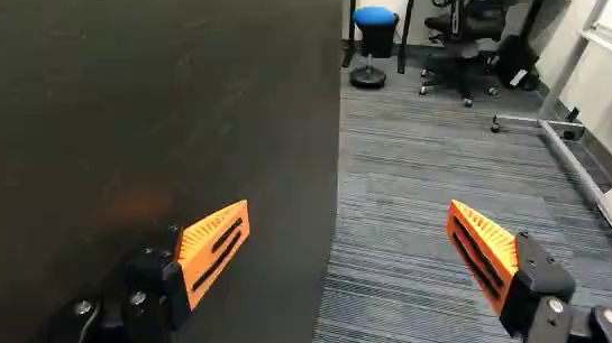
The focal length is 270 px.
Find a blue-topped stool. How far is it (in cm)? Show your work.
Location: (376, 21)
Endpoints: (372, 88), (376, 7)
Span in the image = sqrt((376 - 372)^2 + (88 - 7)^2) = 81 px
Actual span: about 62.3 cm
Distance from the camera = focal length * actual span / span in the image = 270 * 62.3 / 81 = 207.7 cm
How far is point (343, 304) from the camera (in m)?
0.963
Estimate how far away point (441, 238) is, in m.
1.183
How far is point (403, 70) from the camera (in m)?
2.695
